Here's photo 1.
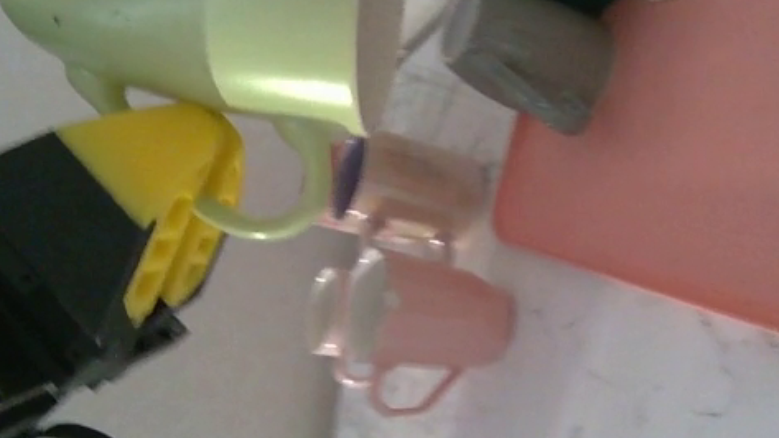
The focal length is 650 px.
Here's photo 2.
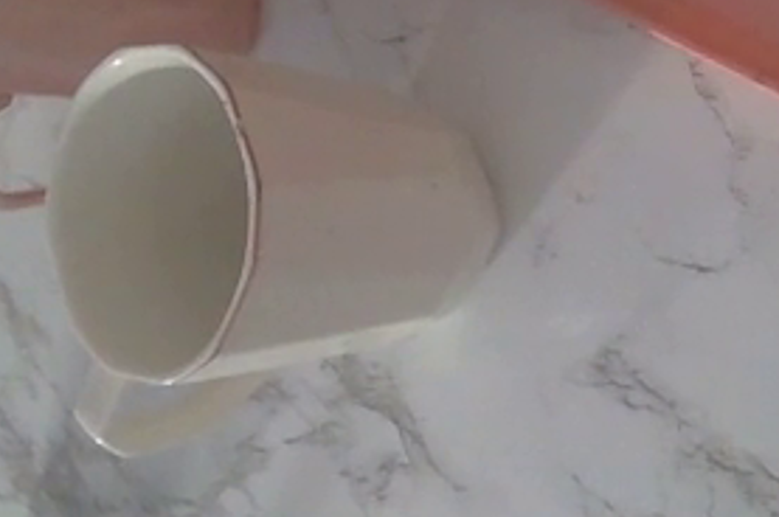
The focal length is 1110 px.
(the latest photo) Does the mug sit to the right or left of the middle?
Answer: left
